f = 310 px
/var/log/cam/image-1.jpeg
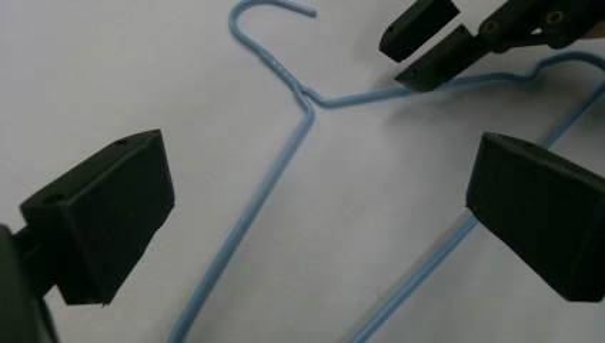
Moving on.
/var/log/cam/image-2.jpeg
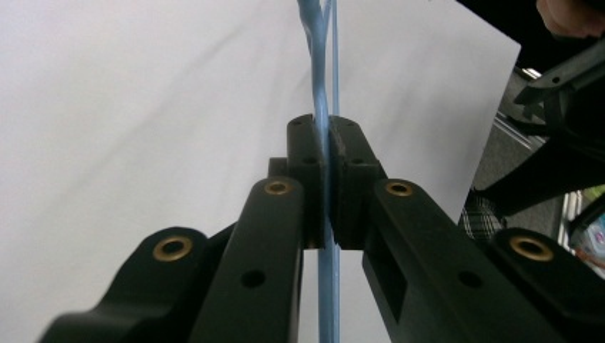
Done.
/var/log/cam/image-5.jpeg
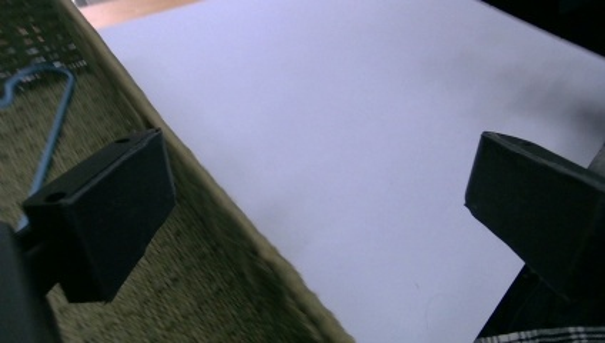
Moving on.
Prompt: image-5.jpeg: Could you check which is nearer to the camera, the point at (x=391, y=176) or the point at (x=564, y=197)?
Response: point at (x=564, y=197)

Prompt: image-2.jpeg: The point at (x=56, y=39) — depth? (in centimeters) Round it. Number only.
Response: 26

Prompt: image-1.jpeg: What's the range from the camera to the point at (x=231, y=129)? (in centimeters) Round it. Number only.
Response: 17

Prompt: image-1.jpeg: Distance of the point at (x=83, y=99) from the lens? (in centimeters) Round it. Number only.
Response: 17

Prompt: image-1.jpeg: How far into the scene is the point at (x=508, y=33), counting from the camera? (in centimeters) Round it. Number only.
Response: 13

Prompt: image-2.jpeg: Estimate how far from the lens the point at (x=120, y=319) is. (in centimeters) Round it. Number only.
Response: 4

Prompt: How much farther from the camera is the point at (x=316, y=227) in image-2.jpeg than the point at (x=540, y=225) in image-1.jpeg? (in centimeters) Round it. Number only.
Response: 2

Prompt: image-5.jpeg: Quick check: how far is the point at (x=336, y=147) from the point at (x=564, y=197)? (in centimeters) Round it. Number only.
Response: 25

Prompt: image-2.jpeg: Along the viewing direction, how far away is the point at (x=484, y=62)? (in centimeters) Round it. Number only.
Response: 41

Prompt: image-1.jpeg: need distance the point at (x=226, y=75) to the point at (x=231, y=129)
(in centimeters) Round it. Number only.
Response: 4

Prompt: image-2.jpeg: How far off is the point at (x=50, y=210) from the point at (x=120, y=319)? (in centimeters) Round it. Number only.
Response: 23

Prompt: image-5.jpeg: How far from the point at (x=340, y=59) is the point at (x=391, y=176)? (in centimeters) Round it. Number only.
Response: 18

